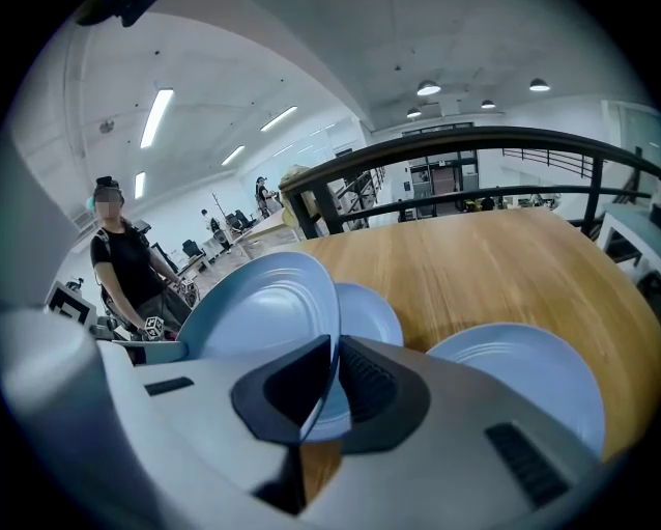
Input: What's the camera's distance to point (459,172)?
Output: About 14.3 feet.
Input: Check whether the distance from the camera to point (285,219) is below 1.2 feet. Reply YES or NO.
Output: NO.
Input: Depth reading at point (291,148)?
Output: About 13.9 feet.
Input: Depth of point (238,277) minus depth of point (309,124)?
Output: About -11.3 feet.
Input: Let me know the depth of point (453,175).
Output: About 14.9 feet.
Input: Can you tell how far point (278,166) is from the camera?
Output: About 15.3 feet.
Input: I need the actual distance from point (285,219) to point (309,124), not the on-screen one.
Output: About 16.0 feet.
